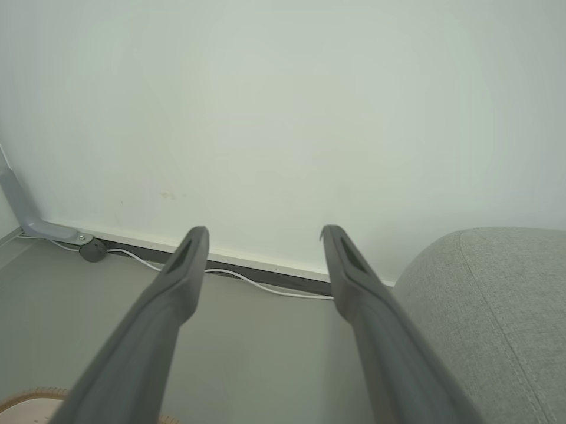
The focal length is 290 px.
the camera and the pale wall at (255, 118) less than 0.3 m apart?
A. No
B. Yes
A
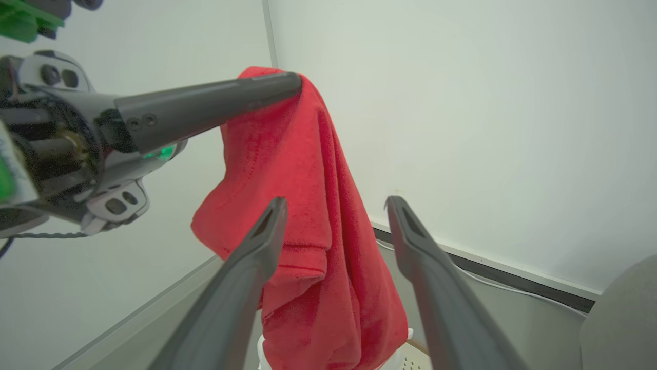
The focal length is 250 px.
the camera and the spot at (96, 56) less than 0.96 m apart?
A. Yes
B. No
A
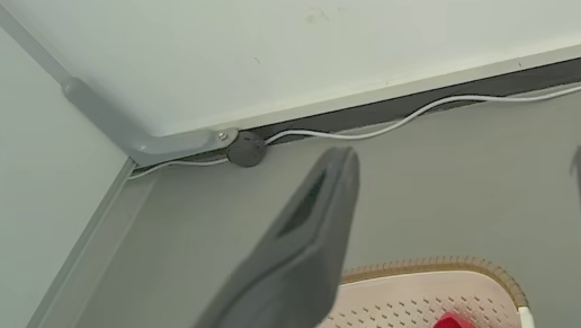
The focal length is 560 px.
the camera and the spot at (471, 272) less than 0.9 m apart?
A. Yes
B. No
A
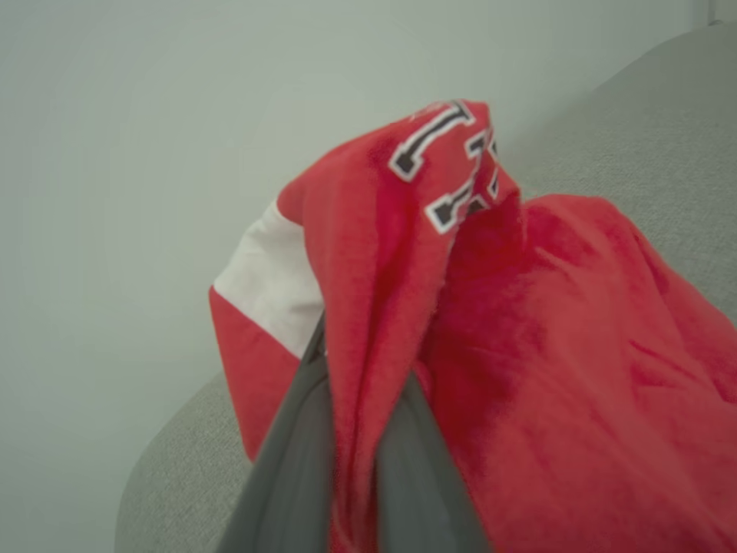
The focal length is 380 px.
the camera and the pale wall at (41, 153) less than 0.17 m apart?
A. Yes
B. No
B
